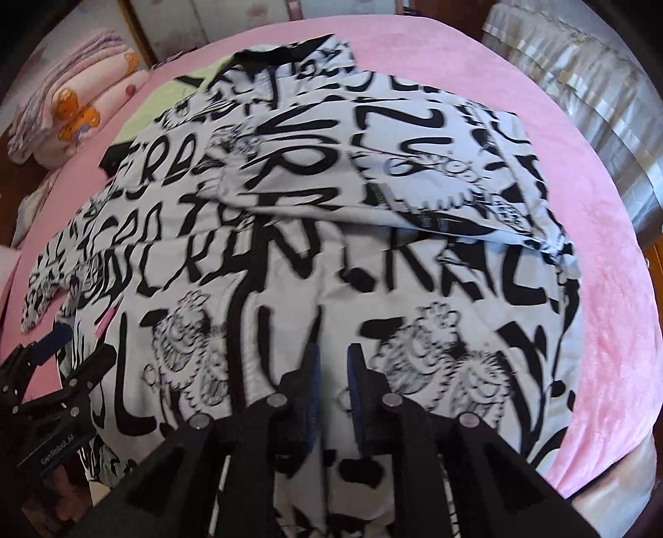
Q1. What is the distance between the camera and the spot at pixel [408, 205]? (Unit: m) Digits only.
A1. 0.188

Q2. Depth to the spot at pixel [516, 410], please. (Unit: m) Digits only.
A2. 0.117

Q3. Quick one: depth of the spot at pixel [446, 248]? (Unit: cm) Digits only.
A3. 18.5

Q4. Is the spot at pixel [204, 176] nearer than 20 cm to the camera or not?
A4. no

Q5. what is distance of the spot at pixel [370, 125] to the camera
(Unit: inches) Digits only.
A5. 9.9

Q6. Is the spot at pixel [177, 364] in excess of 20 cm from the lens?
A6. no

